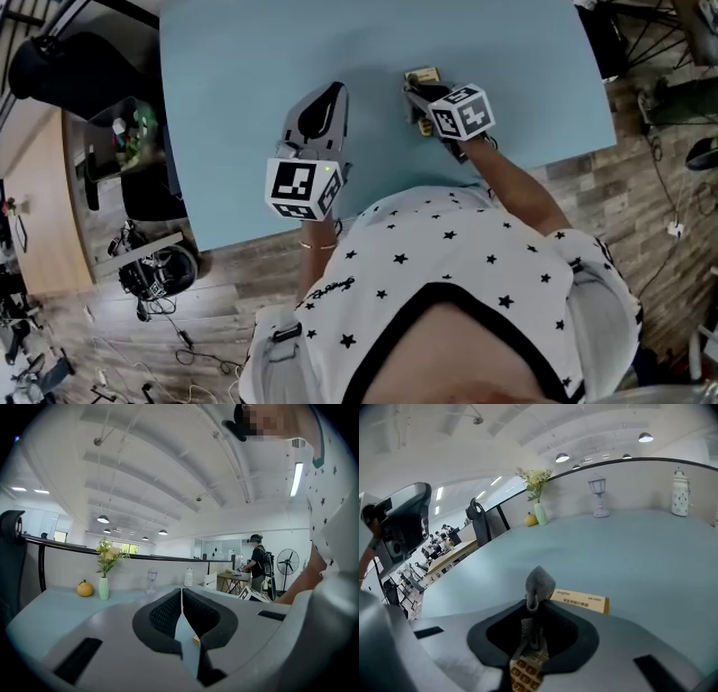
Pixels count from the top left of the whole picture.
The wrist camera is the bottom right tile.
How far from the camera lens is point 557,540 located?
1.089 feet

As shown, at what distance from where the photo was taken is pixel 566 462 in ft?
14.232

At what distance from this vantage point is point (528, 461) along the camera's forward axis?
3337 millimetres

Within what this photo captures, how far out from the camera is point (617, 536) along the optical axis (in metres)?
0.231

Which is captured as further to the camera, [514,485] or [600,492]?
[514,485]

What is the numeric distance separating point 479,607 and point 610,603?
238 mm

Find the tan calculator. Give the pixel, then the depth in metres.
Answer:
[579,602], 0.109 metres

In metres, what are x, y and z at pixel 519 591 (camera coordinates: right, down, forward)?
(-0.038, 0.086, 0.185)

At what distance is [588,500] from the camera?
48.2 centimetres

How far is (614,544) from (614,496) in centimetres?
37.8

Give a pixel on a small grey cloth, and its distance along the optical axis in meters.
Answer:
[538, 584], 0.101 meters

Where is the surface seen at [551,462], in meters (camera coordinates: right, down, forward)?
(0.723, -4.735, 4.494)

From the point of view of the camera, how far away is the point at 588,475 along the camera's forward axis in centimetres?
41.2

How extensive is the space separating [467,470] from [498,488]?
9.752ft

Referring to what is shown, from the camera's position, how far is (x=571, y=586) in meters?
0.159

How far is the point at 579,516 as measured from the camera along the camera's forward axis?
0.506 m

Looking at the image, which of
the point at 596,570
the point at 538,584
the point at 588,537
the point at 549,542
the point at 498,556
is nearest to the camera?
the point at 538,584

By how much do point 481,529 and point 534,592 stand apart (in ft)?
3.051

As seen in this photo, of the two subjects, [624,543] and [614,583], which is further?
[624,543]
